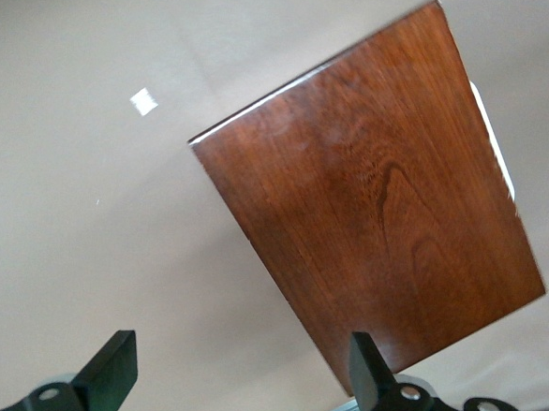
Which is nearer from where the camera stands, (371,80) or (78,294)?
(371,80)

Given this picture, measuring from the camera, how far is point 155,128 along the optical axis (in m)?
0.521

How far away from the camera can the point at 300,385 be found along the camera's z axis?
66.4 cm

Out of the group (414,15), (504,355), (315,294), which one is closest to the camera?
(414,15)

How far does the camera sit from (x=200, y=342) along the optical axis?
2.036ft

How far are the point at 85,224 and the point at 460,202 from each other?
0.511 m

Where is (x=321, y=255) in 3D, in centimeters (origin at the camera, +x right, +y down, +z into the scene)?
(4.8, 5.0, 36.9)

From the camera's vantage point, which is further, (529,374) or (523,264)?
(529,374)

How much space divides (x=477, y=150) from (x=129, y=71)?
17.47 inches

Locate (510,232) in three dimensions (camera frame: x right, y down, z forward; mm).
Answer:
(247, 29, 384)

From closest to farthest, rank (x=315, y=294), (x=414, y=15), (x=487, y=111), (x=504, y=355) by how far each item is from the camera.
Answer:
(x=414, y=15) → (x=315, y=294) → (x=487, y=111) → (x=504, y=355)

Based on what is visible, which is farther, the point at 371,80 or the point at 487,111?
the point at 487,111

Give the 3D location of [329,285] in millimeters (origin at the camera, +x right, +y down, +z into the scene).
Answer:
(57, 83, 379)

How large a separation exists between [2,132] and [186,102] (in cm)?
26.4

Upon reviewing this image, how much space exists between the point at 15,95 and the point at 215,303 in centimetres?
42.6

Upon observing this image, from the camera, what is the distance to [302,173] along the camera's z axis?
344 millimetres

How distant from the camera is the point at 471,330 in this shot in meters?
0.414

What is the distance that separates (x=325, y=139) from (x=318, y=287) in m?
0.152

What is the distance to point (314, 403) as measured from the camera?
2.223ft

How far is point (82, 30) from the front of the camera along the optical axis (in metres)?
0.477

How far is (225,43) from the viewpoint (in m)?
0.499

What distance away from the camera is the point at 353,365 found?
0.144 metres

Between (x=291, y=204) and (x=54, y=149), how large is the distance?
1.247 feet
